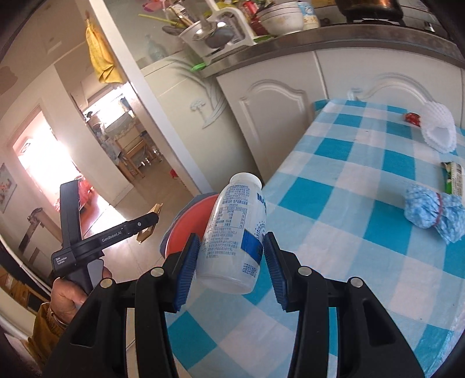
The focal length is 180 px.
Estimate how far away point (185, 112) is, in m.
0.651
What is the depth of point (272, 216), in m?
0.212
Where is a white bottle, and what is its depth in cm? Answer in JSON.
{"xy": [231, 248], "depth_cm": 9.8}
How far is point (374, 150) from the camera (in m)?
0.208
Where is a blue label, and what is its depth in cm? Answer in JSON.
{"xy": [250, 244], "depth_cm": 10.4}
